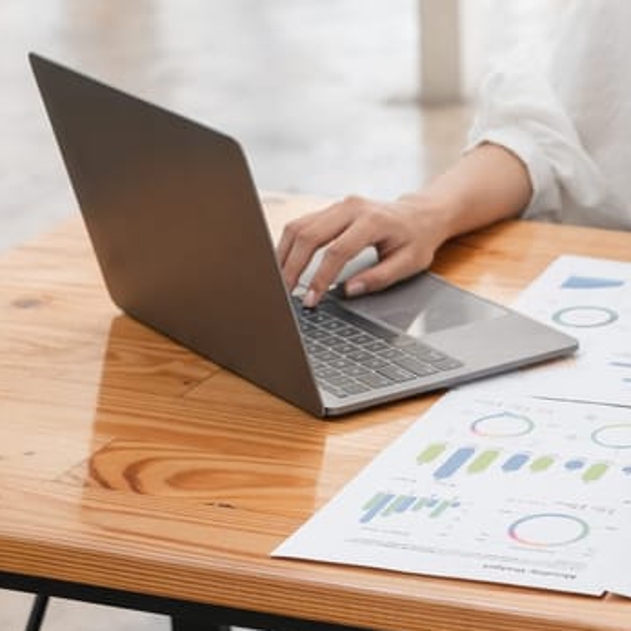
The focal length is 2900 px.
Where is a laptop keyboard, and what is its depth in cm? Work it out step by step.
Location: (362, 353)
Edge pixels: (300, 335), (462, 364)
Span in the image = √((462 - 300)² + (364 - 335)²) = 165 px
True span ≈ 12.4 cm
Distance from the camera = focal length × true span / span in the image = 2900 × 12.4 / 165 = 217.9 cm
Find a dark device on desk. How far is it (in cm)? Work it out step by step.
Location: (231, 268)
Edge pixels: (35, 77), (477, 377)
Span in the image = √((477 - 35)² + (377 - 77)²) = 534 px
True span ≈ 39.8 cm
Distance from the camera = focal length × true span / span in the image = 2900 × 39.8 / 534 = 216.1 cm
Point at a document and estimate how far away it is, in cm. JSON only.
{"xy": [510, 493], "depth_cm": 197.2}
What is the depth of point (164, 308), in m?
2.232
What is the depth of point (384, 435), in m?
2.063
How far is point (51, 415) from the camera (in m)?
2.104
